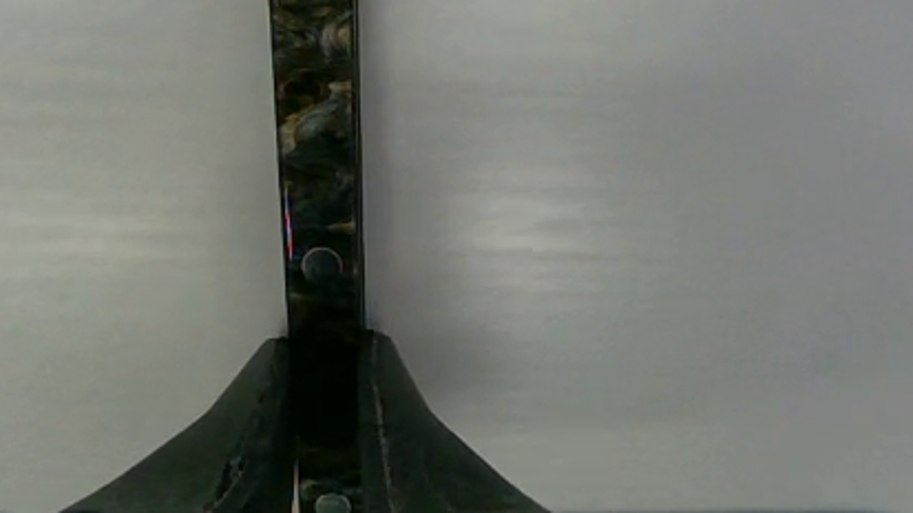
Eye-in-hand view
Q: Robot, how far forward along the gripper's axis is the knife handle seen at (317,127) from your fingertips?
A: Looks like 17 mm.
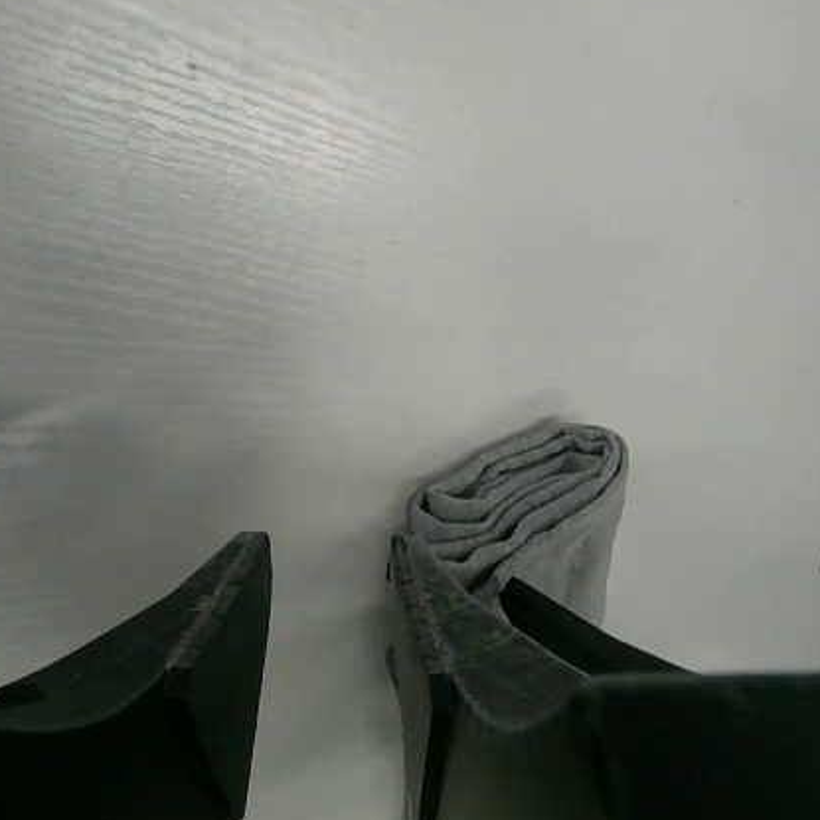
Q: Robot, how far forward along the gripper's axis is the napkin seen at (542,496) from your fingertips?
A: Looks like 68 mm.
